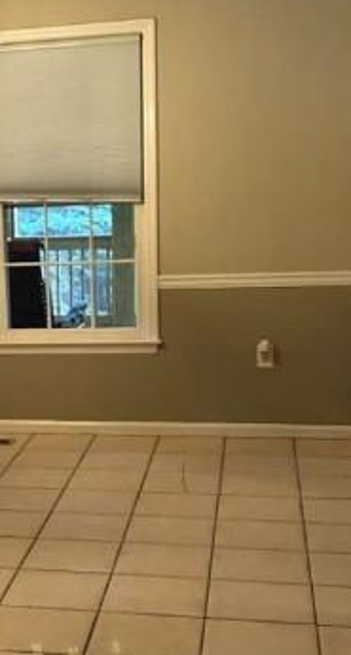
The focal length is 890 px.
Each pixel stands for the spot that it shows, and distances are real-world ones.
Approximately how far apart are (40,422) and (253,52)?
2.24 meters

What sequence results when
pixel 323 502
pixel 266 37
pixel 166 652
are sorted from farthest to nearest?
1. pixel 266 37
2. pixel 323 502
3. pixel 166 652

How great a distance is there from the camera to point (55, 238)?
15.9 ft

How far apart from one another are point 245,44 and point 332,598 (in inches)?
111

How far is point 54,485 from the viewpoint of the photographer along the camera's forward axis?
4110 millimetres

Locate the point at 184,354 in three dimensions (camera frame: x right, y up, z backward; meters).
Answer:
(0.05, -0.15, -4.78)

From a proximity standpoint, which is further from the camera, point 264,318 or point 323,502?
point 264,318

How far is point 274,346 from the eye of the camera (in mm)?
4706

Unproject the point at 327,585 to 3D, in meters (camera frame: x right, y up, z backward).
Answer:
(0.51, -0.87, -2.99)

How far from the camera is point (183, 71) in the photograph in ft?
15.0

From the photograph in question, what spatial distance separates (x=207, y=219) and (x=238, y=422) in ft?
3.56

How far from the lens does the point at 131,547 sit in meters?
3.35

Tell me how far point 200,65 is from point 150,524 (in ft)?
7.67

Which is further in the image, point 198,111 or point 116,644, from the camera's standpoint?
point 198,111

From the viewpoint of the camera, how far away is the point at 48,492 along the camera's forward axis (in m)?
4.00

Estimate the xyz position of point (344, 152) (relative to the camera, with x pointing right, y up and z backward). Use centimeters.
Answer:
(84, 87, -453)

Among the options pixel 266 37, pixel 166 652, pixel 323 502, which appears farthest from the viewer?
pixel 266 37

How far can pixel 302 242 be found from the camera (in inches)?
182

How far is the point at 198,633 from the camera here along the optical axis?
2685mm

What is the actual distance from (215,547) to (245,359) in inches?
61.2

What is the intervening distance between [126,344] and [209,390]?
0.51m

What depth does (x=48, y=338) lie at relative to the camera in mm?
4863

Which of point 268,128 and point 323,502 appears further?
point 268,128
